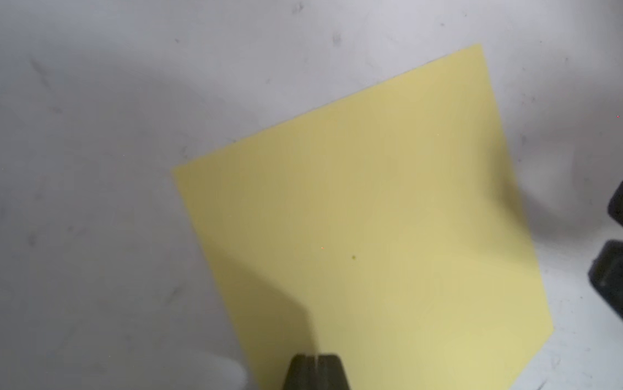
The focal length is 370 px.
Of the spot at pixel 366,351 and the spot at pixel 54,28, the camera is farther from the spot at pixel 366,351.
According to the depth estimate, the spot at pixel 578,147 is one hundred fifty-eight millimetres from the camera.
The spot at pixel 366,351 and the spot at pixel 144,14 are one hundred one millimetres apart.
